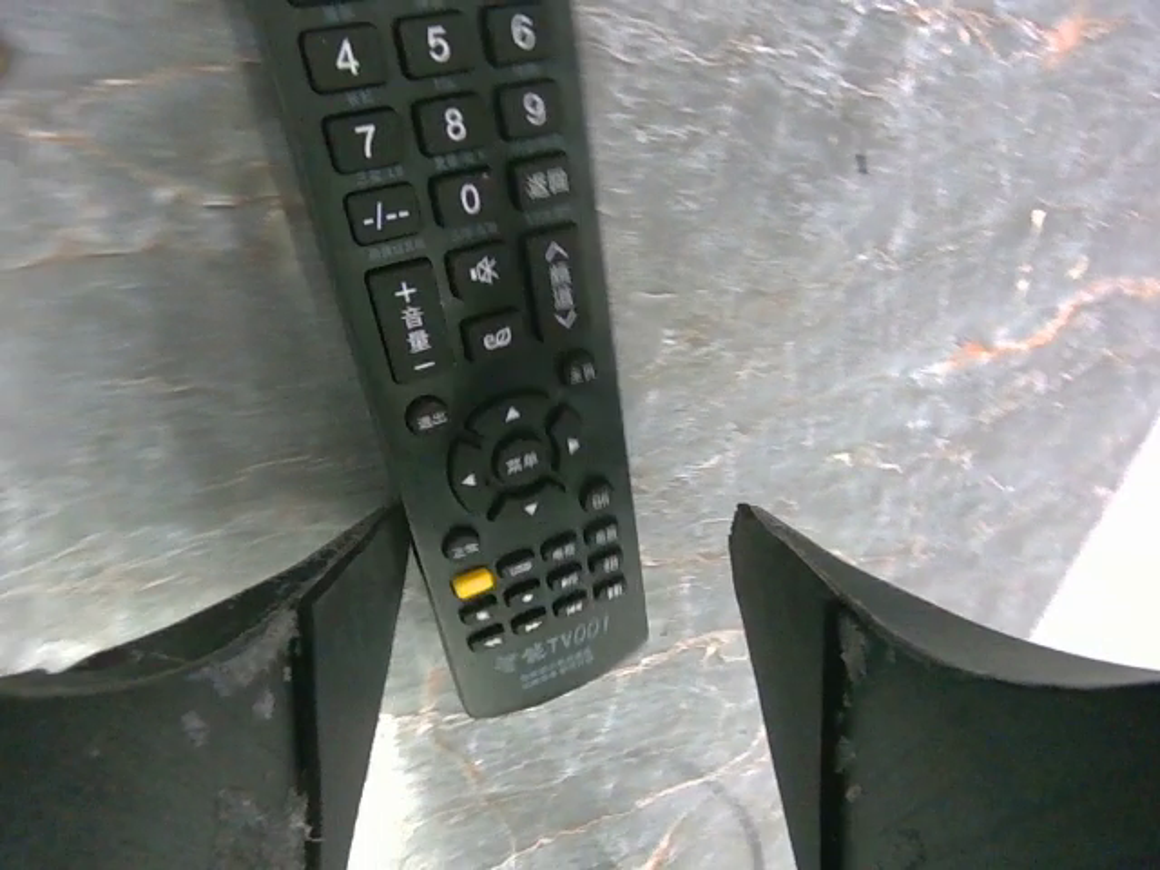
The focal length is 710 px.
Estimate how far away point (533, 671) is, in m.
0.16
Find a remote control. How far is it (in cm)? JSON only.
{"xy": [432, 113], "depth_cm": 10.4}
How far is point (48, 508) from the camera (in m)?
0.12
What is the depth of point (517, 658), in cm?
15.7
